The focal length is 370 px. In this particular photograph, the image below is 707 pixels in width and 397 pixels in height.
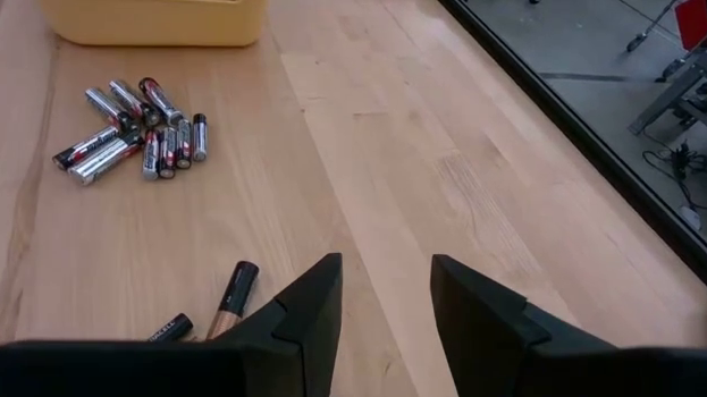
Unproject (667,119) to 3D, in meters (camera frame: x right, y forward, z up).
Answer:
(2.137, 2.490, 0.536)

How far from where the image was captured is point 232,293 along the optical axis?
20.3 cm

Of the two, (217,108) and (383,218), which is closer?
(383,218)

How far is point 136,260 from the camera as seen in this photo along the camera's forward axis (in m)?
0.21

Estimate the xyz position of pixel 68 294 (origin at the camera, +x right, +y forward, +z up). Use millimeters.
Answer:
(-149, 191, -50)

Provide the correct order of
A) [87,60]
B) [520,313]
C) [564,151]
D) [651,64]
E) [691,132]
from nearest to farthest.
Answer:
[520,313]
[87,60]
[564,151]
[691,132]
[651,64]

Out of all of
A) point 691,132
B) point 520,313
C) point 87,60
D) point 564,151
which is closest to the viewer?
point 520,313

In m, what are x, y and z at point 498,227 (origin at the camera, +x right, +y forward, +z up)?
(0.118, 0.299, -0.024)

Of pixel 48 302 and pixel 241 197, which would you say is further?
pixel 241 197

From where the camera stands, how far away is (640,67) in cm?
299.7

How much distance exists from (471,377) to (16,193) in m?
0.27

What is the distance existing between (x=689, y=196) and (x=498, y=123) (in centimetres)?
228.2

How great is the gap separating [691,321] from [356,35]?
0.43 m

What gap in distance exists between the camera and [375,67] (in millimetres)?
411

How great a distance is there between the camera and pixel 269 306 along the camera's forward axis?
0.07 metres

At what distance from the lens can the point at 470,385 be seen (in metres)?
0.08

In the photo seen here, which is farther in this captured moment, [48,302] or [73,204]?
[73,204]

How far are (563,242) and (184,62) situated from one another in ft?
1.21

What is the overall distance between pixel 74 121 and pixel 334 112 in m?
0.20

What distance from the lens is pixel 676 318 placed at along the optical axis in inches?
11.11

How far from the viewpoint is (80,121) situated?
265 millimetres

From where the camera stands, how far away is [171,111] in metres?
0.28

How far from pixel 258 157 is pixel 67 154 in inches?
4.75
